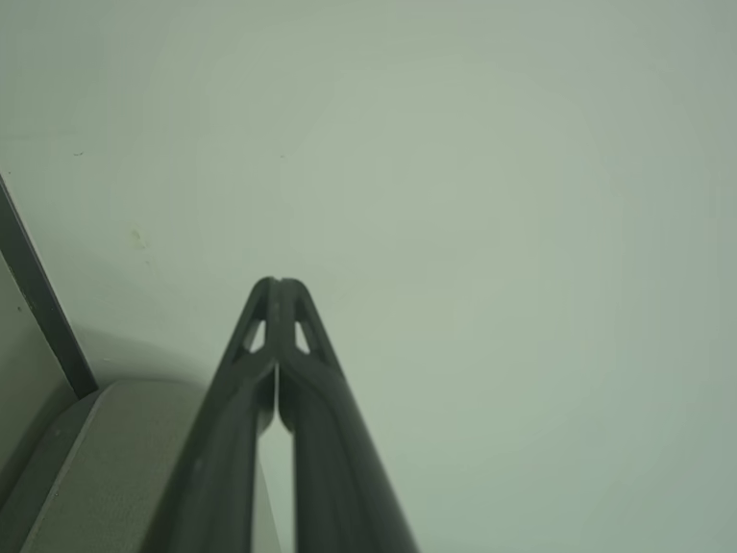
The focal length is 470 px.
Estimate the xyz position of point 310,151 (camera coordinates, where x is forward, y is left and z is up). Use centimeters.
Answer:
(54.8, 6.4, 14.7)

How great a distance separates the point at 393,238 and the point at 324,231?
0.290 feet

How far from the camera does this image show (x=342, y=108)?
523mm

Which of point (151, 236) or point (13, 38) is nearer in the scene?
point (13, 38)

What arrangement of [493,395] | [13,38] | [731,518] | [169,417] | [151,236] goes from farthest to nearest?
[731,518] → [493,395] → [169,417] → [151,236] → [13,38]

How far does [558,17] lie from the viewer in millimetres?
483

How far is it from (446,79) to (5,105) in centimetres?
51.1

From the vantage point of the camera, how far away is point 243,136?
1.746 ft

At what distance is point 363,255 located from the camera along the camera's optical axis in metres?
0.631

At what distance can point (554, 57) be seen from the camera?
50.4 centimetres

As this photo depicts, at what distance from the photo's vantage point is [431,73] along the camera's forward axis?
20.01 inches

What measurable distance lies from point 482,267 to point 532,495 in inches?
20.64

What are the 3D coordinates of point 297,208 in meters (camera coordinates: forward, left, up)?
(0.588, 0.086, 0.086)

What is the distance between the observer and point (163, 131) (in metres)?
0.521

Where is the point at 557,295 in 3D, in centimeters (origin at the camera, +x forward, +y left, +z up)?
(66.7, -24.6, -2.5)

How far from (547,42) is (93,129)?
1.651ft

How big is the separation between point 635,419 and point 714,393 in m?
0.109

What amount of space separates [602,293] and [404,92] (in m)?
0.371

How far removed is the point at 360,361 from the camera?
0.734 m

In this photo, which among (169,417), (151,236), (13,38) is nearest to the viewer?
(13,38)

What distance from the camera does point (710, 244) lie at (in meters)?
0.624

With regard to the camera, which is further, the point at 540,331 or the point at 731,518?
the point at 731,518

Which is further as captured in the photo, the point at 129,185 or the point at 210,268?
the point at 210,268
